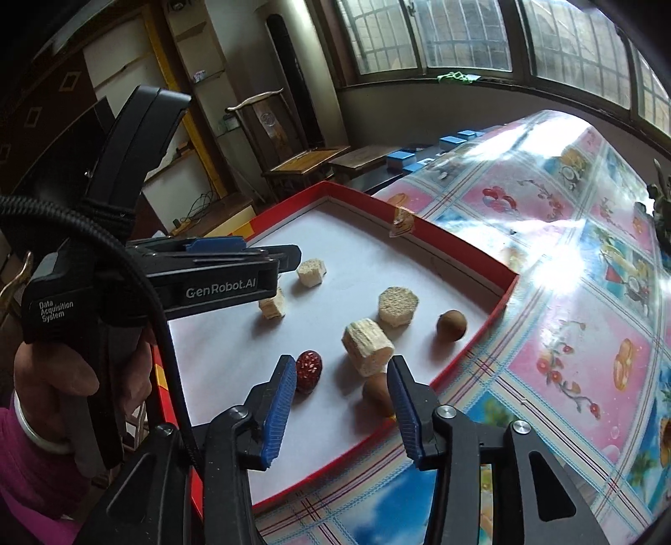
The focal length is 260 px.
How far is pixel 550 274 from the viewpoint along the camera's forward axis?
18.0 centimetres

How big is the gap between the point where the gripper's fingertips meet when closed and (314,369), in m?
0.033

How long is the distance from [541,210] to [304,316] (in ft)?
0.996

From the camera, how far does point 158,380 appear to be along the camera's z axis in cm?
16.2

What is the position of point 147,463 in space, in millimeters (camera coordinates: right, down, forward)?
(-57, 50, 49)

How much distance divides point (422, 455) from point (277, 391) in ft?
0.187

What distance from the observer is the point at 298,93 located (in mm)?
1331

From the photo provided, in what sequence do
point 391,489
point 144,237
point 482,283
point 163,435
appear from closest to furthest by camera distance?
point 163,435, point 391,489, point 482,283, point 144,237

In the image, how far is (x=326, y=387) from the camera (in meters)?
0.162

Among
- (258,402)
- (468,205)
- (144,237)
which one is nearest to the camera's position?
(258,402)

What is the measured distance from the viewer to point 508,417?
124mm

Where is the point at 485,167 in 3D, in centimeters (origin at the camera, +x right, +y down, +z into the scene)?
(19.5, -17.4, 27.0)

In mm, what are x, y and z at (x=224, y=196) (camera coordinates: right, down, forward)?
(-882, -791, 1763)

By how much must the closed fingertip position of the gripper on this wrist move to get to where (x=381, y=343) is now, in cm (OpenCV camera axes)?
(2.4, -1.0, 1.8)

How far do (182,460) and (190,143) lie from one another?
202.5cm

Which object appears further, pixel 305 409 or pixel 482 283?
pixel 482 283

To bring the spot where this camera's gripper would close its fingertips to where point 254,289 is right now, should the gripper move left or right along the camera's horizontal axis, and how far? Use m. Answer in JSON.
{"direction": "left", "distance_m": 0.037}

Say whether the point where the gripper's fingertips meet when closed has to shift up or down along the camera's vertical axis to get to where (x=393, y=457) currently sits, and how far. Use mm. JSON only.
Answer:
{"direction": "down", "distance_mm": 58}

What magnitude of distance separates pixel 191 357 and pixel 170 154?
192.8cm

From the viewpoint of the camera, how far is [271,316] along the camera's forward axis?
20.1 cm

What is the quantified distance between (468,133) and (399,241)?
36.9 cm

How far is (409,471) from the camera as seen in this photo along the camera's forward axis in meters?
0.122

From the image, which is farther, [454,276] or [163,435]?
[454,276]

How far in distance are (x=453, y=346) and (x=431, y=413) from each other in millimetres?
98

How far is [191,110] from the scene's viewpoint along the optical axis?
1201mm

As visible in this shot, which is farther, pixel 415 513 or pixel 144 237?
pixel 144 237

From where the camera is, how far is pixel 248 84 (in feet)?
4.144
